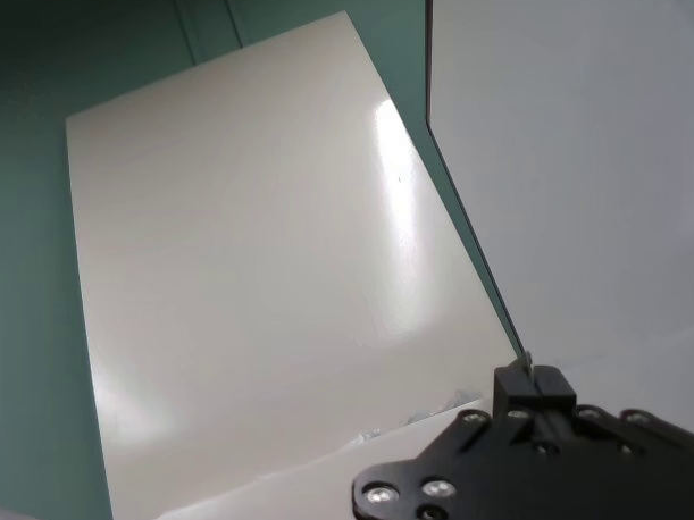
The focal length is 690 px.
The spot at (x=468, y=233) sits 1.32m from the camera.
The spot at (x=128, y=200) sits 1.57m from the camera.
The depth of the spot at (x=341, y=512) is 1.01m.
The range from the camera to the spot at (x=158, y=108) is 1.70m.
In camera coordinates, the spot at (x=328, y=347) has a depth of 1.26m.
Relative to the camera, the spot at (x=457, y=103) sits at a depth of 0.75m.
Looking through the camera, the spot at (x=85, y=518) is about 1.28m away.
